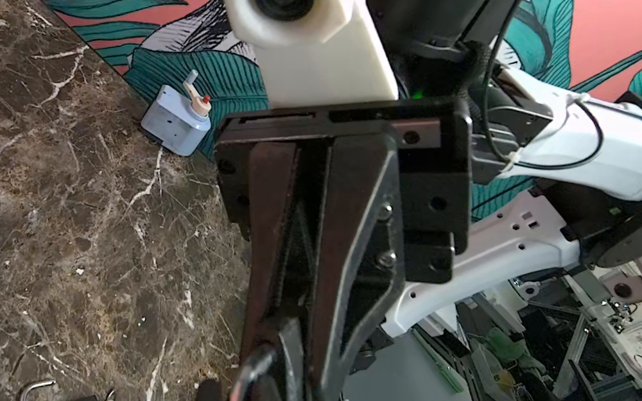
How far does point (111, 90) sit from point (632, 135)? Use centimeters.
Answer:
57.8 centimeters
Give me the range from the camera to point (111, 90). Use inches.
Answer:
22.7 inches
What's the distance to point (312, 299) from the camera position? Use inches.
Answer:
5.2 inches
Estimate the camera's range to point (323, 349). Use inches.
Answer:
5.0 inches
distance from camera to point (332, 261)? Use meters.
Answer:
0.138 meters
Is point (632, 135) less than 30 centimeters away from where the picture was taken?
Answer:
nope
